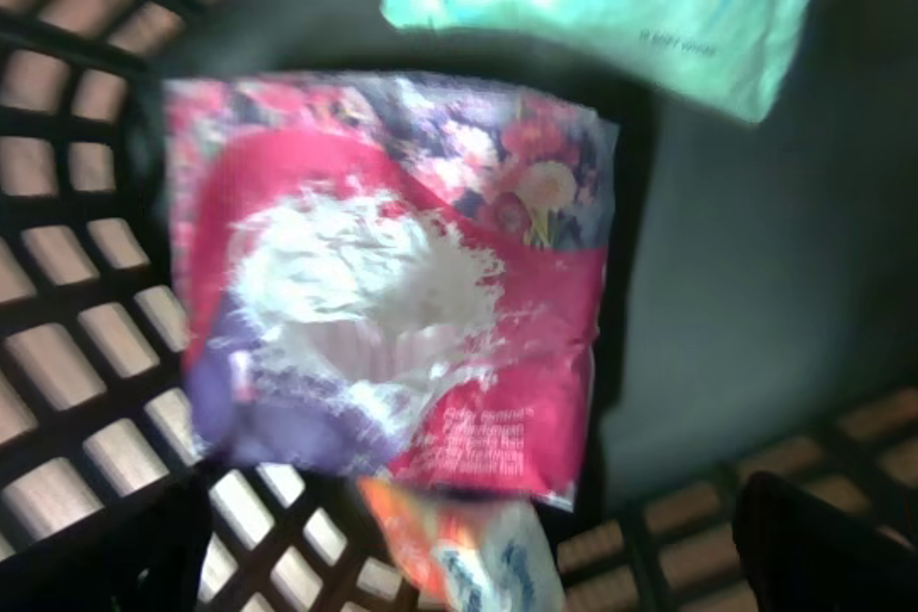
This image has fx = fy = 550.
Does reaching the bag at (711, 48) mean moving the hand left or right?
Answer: Right.
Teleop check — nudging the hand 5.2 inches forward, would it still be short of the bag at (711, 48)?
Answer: No.
